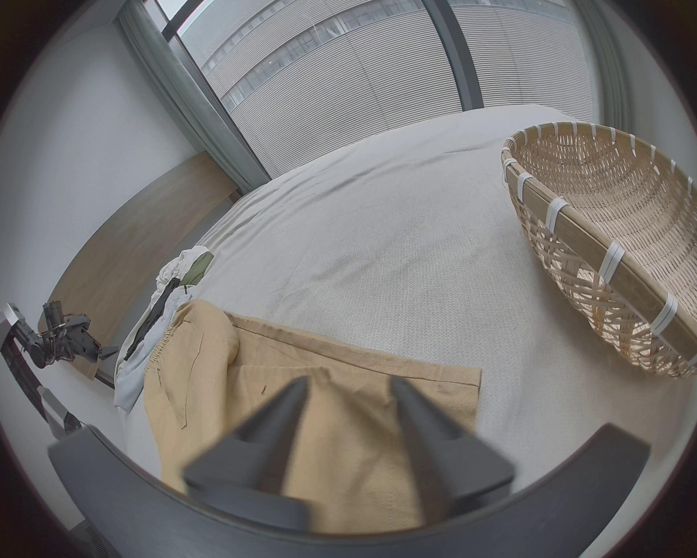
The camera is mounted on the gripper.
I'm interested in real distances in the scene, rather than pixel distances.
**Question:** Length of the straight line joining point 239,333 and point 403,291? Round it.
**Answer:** 0.19 meters

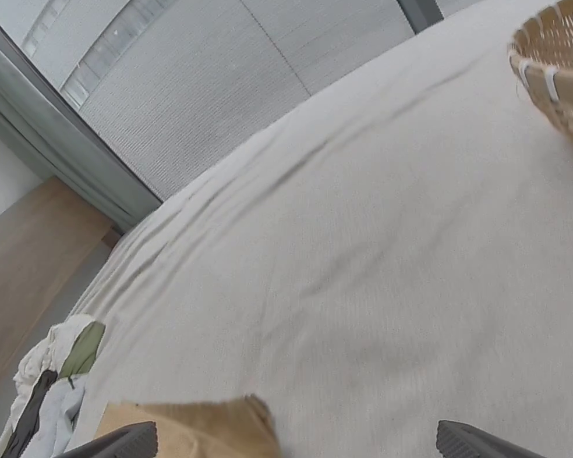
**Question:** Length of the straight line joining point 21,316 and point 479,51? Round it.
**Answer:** 1.40 meters

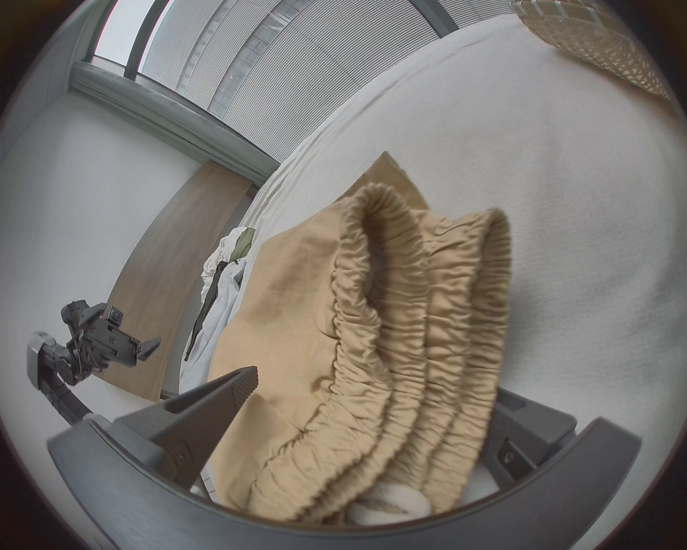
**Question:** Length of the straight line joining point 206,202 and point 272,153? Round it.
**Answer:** 0.58 meters

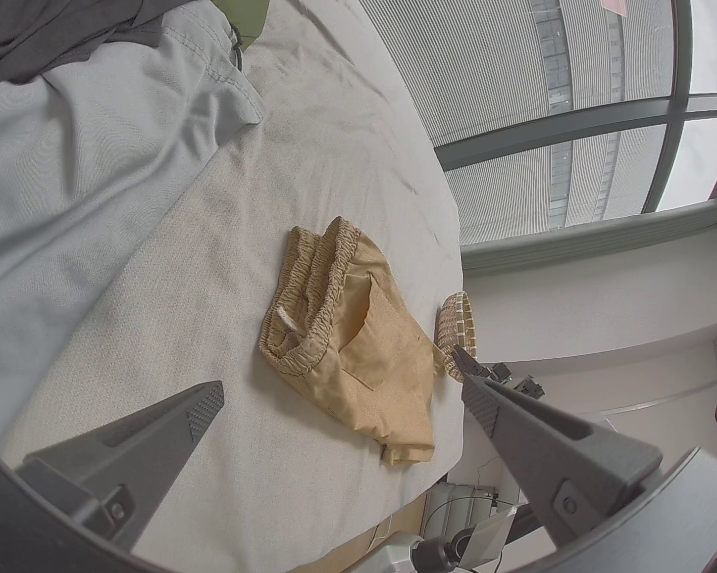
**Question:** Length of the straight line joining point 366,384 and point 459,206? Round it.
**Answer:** 1.61 meters

